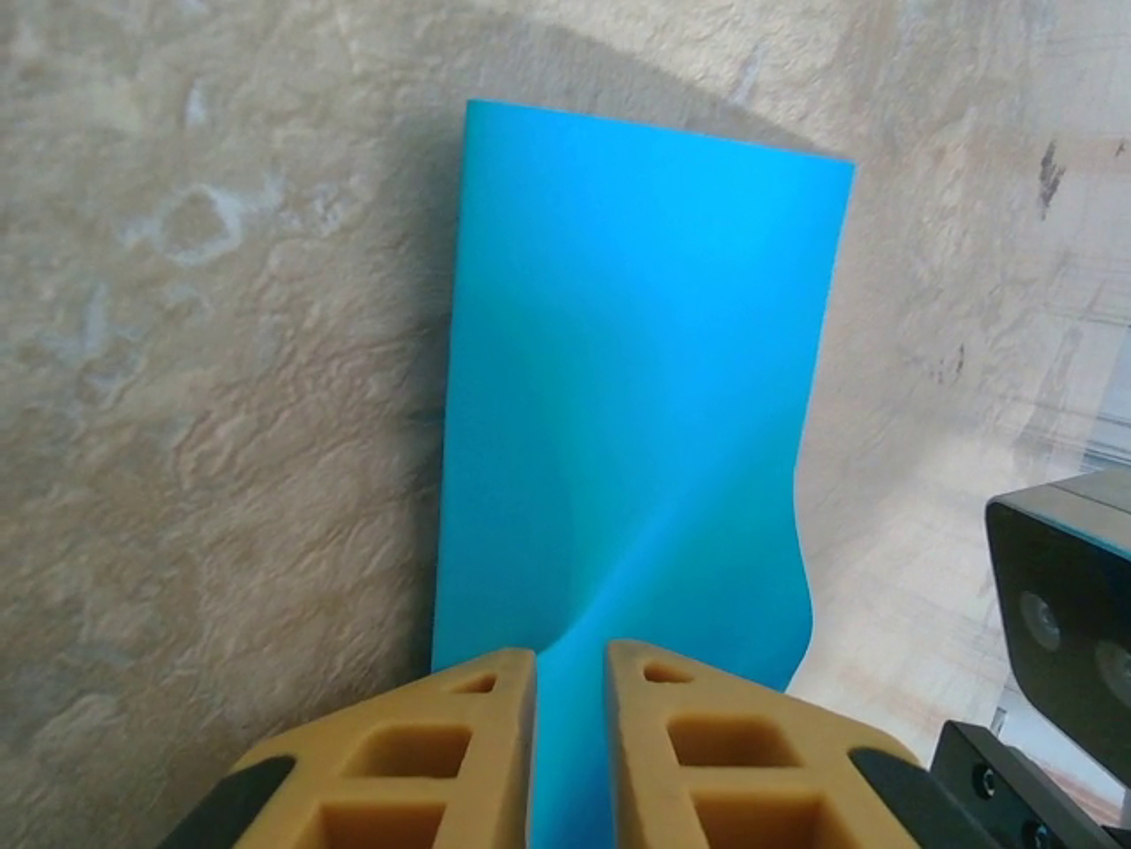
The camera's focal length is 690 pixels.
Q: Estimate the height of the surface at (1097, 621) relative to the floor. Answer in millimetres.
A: 58
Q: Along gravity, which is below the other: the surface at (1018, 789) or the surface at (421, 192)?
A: surface at (421, 192)
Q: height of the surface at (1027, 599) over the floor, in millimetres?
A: 48
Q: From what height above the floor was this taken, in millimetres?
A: 63
